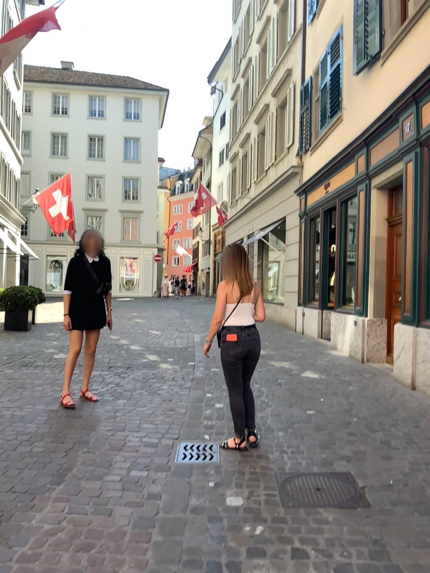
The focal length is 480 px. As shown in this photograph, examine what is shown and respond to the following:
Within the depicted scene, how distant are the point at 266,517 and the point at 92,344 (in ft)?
9.13

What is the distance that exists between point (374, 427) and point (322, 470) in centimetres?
104

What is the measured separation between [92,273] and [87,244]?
0.31 metres

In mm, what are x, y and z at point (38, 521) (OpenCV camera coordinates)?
(-917, 1221, 2467)

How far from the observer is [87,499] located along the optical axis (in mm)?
2729

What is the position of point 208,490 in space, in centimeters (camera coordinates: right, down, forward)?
(-5, 125, 292)

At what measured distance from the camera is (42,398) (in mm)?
4691

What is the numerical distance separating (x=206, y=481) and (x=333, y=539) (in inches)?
36.4

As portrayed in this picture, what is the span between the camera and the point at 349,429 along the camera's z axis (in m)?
4.03

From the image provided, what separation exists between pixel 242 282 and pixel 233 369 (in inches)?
26.3

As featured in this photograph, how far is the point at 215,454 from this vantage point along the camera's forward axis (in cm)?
351

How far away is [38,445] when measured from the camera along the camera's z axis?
3520 millimetres

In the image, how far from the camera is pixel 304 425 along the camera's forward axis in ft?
13.6

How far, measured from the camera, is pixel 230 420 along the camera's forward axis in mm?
4117

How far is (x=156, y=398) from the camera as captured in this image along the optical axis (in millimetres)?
4910

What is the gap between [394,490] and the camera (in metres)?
2.95

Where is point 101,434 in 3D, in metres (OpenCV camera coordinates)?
(-0.92, 1.19, 3.82)
